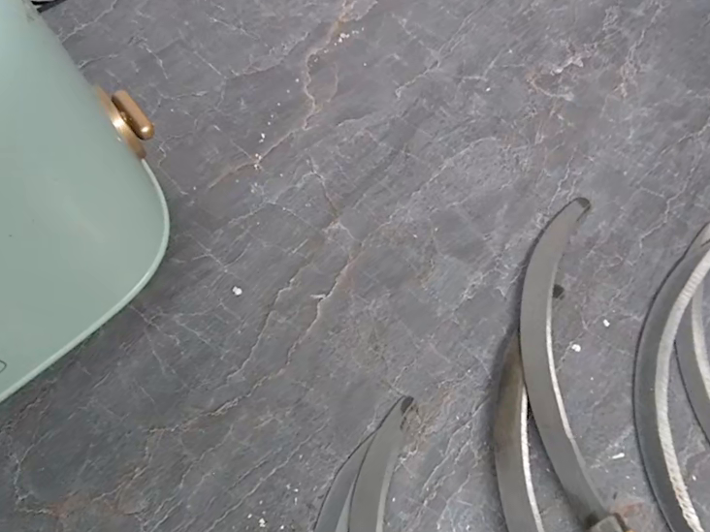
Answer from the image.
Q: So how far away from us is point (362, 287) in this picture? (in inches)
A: 13.5 in
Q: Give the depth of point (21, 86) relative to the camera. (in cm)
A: 24.2 cm
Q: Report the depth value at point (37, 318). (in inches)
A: 11.8 in
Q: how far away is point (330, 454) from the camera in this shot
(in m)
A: 0.308 m
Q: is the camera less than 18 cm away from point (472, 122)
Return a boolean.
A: false
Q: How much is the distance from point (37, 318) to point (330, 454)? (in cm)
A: 14.1 cm
